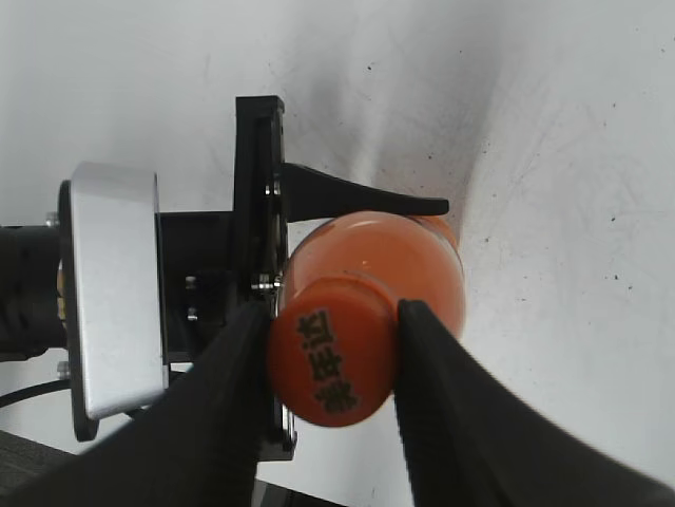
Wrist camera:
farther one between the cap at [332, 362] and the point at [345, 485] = The point at [345, 485].
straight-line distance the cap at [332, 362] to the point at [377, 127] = 25.1 centimeters.
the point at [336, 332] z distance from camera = 10.3 centimeters.
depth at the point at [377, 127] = 33.4 centimeters.
